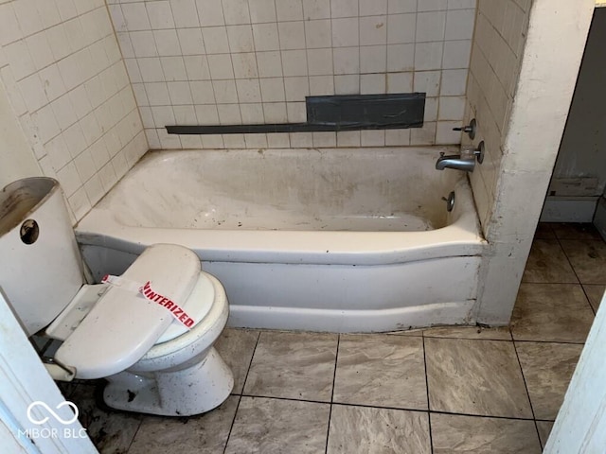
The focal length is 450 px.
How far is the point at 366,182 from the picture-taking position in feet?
6.83

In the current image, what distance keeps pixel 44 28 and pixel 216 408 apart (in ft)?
4.60

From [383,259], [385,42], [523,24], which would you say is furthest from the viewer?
[385,42]

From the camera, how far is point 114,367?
109 cm

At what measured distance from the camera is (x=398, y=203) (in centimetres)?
210

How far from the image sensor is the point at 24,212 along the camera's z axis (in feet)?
4.17

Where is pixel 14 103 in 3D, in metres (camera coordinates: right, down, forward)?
(-0.90, -0.39, 1.41)

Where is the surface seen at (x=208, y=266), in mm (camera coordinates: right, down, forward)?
(-331, 138, 1576)

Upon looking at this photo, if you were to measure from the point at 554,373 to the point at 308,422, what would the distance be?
821 mm

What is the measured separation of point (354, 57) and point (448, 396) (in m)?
1.33

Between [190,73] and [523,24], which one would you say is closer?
[523,24]

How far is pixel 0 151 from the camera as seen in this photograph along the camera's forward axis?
135 cm

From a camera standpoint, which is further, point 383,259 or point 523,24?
point 383,259

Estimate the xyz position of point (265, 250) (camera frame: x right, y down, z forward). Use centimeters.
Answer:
(-12, 8, 149)

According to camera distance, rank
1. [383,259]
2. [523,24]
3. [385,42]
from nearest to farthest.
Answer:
1. [523,24]
2. [383,259]
3. [385,42]

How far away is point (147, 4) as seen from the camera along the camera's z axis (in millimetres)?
1854

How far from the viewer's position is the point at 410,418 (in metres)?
1.38

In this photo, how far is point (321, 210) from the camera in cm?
217

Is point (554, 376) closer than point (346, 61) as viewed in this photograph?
Yes

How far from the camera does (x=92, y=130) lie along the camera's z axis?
1.77 metres

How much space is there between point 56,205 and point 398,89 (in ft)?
4.51

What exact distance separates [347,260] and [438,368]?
0.49 meters

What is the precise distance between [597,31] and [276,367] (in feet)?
5.66
